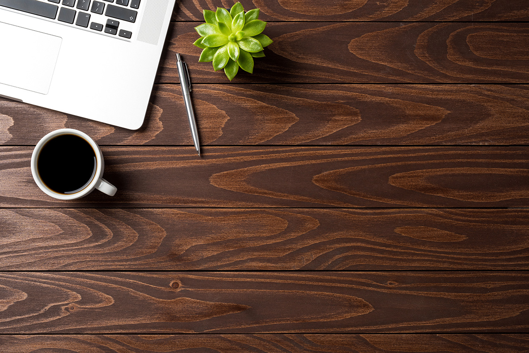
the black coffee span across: 3 inches
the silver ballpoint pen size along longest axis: 5 inches
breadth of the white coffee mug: 3 inches
